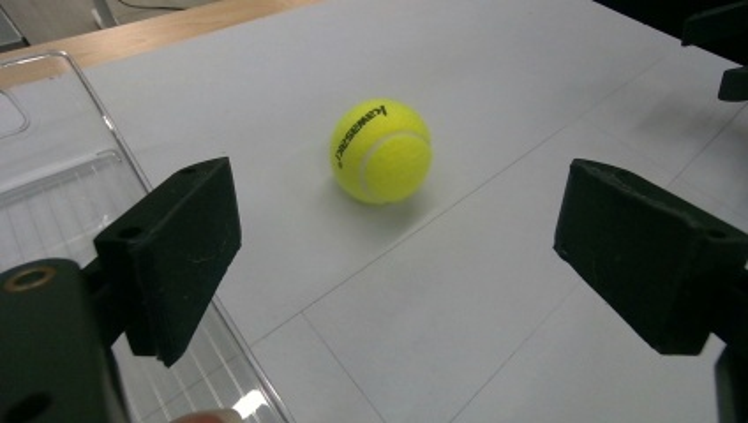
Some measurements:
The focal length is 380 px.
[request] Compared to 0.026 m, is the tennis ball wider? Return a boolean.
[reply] true
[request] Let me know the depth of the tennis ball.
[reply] 0.220 m
